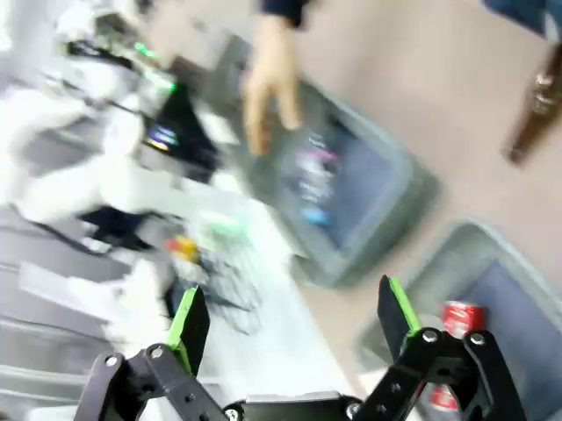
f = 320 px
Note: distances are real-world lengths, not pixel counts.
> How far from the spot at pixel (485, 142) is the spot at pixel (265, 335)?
Roughly 653 millimeters in a straight line.
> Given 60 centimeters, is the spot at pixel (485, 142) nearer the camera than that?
Yes
